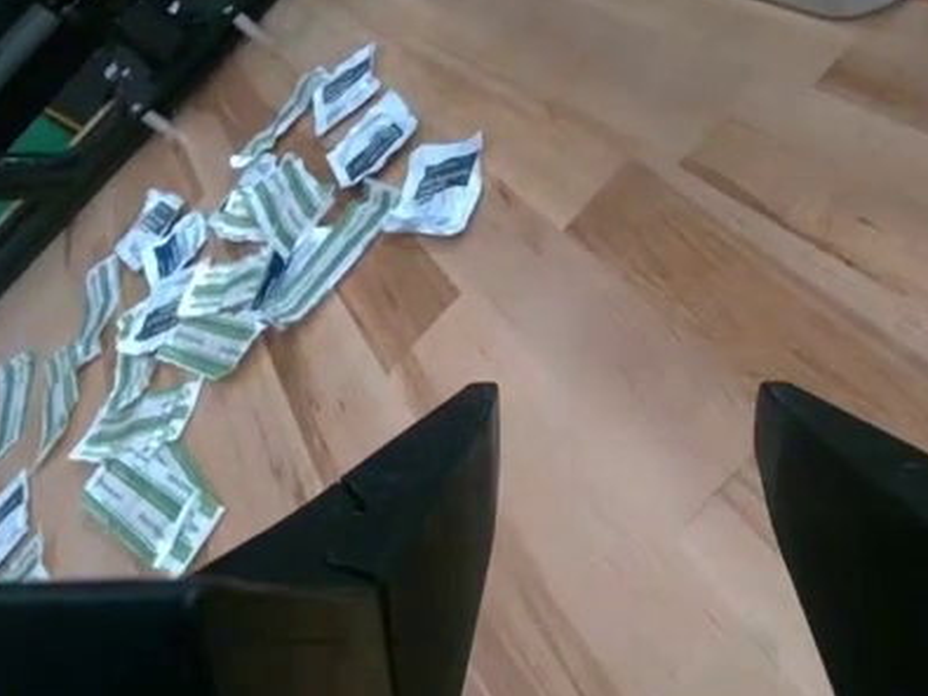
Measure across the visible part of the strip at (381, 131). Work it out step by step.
Real span ≈ 5.3 cm
Opposite edges: (336, 178), (407, 106)
Apparent span = √((407 - 336)² + (178 - 106)²) = 101 px
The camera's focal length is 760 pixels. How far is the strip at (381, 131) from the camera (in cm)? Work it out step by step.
Depth = focal length × real span / apparent span = 760 × 5.3 / 101 = 39.9 cm
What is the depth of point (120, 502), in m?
0.350
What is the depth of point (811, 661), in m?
0.167
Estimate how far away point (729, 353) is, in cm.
22.0
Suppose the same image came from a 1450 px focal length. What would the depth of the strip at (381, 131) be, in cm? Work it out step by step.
Depth = focal length × real span / apparent span = 1450 × 5.3 / 101 = 76.1 cm
